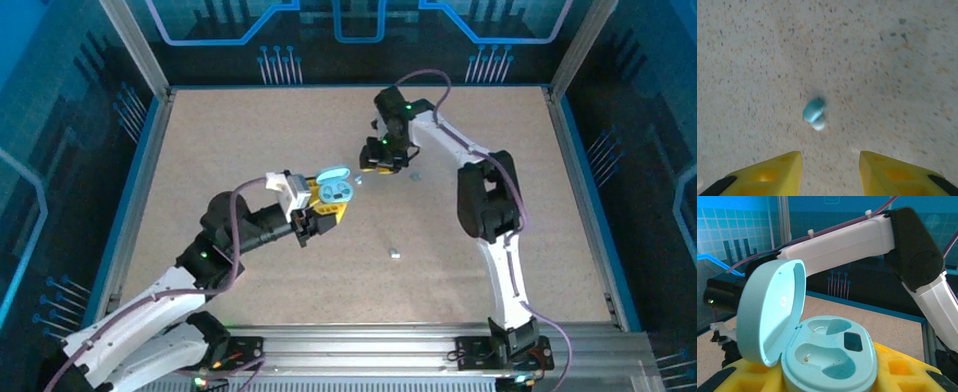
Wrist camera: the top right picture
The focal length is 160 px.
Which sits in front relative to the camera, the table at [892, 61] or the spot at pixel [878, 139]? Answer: The table at [892, 61].
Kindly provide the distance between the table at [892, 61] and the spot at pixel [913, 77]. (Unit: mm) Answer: 17 mm.
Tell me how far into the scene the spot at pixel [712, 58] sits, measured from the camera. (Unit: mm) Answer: 180 mm.
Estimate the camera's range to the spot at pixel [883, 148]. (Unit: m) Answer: 0.133 m.
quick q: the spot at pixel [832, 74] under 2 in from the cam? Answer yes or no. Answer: No.
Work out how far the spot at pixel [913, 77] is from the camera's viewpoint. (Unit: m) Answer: 0.108 m.
